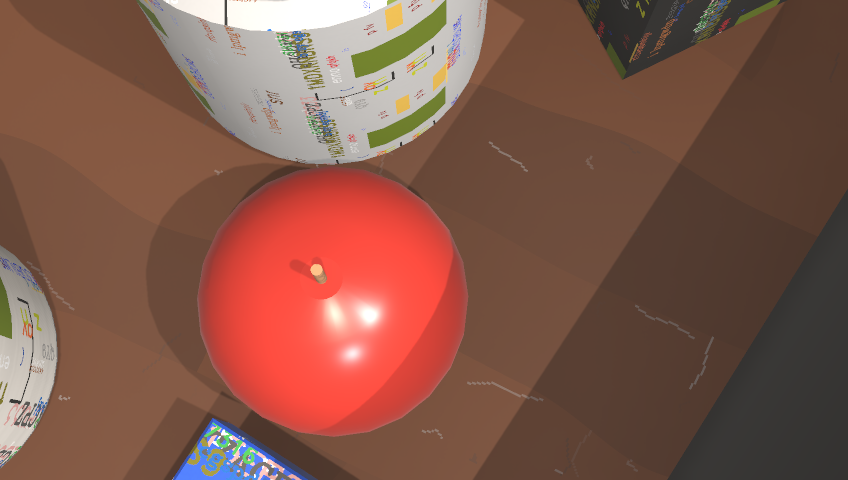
Would the spot at x=759, y=259 be farther from the viewpoint than the spot at x=231, y=259?

Yep

If you measured from the camera, would the spot at x=825, y=203 or the spot at x=354, y=251 be closer?

spot at x=354, y=251

Not the pixel distance, the real one: how far is the spot at x=417, y=104 from the spot at x=384, y=250 (millimetres)? Leave out the unit.

51

